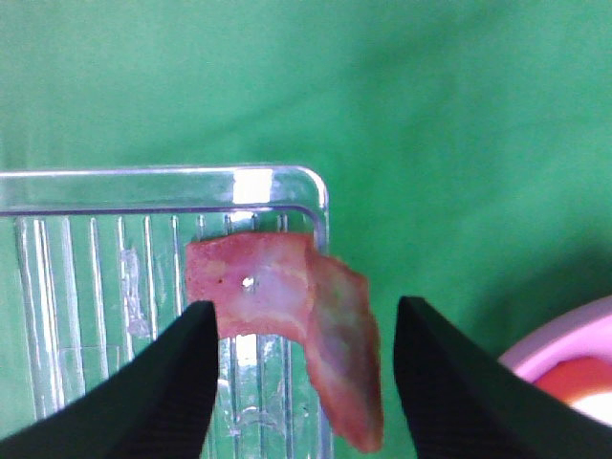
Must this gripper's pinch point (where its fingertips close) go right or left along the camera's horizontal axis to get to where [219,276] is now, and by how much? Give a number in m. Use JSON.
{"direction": "left", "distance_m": 0.034}

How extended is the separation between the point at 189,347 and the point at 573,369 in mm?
158

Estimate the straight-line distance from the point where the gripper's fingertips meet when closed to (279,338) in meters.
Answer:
0.078

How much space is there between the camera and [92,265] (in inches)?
7.64

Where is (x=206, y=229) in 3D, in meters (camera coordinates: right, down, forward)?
(-0.039, 0.009, 0.190)

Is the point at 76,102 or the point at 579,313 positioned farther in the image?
the point at 76,102

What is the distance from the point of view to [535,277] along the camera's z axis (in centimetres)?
18.8

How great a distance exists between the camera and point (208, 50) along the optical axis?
181 millimetres

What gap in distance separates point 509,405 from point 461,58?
14.0 centimetres

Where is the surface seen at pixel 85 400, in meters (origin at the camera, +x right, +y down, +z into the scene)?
(-0.034, 0.030, 0.075)

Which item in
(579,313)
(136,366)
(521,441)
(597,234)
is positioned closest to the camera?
(521,441)

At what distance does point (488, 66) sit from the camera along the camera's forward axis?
7.02 inches

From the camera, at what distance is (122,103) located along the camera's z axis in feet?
0.608

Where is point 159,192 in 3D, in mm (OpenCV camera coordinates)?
(-58, -6, 189)

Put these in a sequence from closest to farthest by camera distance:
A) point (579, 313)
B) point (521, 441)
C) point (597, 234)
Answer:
1. point (521, 441)
2. point (579, 313)
3. point (597, 234)

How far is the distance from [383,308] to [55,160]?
0.473 ft

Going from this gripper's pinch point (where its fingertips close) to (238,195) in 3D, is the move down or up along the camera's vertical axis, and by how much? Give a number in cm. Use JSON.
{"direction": "up", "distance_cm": 3.7}

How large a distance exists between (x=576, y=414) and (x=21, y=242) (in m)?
0.199

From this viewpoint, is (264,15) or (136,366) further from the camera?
(264,15)

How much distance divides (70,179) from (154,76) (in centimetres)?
5.3

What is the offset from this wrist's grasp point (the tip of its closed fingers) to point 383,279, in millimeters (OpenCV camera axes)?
(32, -3, 70)

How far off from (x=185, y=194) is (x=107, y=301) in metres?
0.056

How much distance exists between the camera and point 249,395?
0.653 feet

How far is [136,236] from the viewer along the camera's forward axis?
0.192 m

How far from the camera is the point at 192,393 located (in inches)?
3.77

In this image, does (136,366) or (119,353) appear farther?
(119,353)

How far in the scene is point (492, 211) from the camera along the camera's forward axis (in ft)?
0.608
